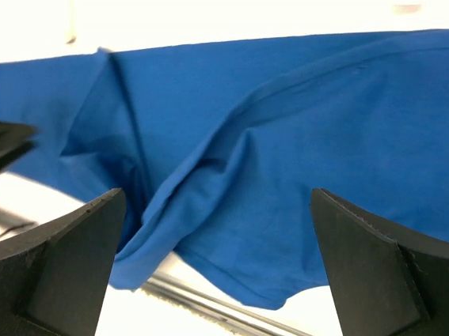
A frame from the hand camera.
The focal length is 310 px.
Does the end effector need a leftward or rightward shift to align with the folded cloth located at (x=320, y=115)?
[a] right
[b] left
[a] right
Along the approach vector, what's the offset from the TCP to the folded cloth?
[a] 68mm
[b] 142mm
[b] 142mm
